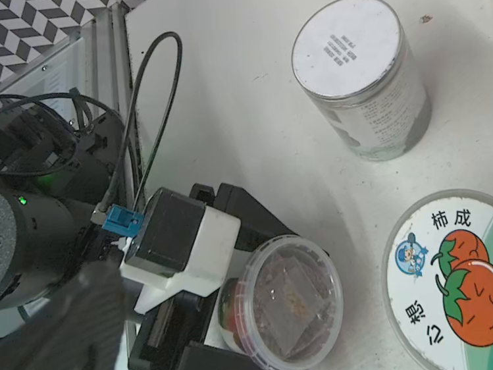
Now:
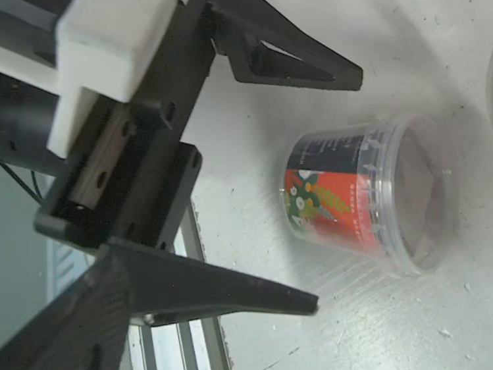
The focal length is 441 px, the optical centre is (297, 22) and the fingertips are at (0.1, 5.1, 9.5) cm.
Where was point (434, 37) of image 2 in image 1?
[365, 200]
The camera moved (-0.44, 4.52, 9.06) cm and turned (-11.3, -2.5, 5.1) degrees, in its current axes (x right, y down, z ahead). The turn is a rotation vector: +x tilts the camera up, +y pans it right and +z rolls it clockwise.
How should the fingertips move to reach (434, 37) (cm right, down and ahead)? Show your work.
Same point in image 1: (365, 200)
Lens distortion: small, but non-square pixels can throw off triangulation
Depth ~ 26.2 cm
Right of the camera = (x - centre x) * depth / focal length = (434 - 297) * 26.2 / 441 = 8.1 cm
Down from the camera = (y - centre y) * depth / focal length = (37 - 22) * 26.2 / 441 = 0.9 cm
Offset = (right, down, depth) - fingertips = (8.1, 0.9, 26.2) - (0.1, 5.1, 9.5) = (8.0, -4.2, 16.7) cm
Between the fingers? no
